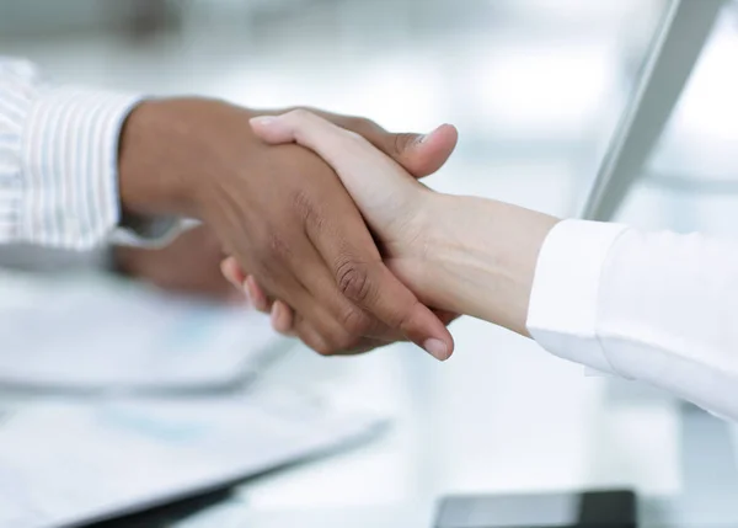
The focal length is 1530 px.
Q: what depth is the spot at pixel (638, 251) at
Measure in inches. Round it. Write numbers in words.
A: Twenty-nine inches.
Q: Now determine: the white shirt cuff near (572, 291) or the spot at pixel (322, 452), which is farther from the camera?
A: The spot at pixel (322, 452).
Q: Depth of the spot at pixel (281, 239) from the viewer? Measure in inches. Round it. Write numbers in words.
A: Thirty-six inches.
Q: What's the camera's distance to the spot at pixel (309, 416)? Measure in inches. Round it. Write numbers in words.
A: Forty inches.
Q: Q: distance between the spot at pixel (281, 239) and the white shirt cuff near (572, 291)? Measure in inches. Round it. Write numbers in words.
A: Nine inches.
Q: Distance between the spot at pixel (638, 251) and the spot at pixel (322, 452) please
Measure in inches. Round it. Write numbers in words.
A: Twelve inches.
